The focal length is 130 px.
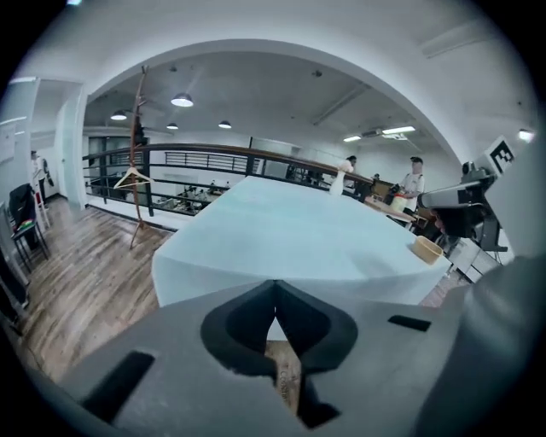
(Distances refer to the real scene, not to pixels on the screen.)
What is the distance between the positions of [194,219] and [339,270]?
1.014 ft

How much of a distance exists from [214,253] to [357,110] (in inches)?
217.84

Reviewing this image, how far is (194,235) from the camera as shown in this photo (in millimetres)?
215

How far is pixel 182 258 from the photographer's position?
0.521ft

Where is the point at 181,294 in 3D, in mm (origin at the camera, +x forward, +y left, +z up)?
(152, 138, -119)

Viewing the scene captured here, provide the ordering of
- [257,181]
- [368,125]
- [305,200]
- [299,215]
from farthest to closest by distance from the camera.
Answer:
[368,125]
[257,181]
[305,200]
[299,215]

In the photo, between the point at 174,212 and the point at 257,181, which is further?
the point at 174,212

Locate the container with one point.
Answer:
[426, 250]

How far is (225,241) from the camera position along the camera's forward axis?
0.217 meters

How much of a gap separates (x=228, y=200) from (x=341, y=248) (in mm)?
361

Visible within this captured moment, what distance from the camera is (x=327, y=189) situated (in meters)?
1.191

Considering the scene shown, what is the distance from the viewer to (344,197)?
1.022 m

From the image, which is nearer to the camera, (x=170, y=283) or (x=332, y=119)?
(x=170, y=283)

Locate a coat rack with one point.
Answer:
(133, 147)

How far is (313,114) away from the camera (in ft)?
14.735

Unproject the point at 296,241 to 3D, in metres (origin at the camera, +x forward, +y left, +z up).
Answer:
(0.263, -0.049, -0.054)

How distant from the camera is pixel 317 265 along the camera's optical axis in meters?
0.204

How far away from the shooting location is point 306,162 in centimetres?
113.1

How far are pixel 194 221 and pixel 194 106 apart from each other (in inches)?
277.26
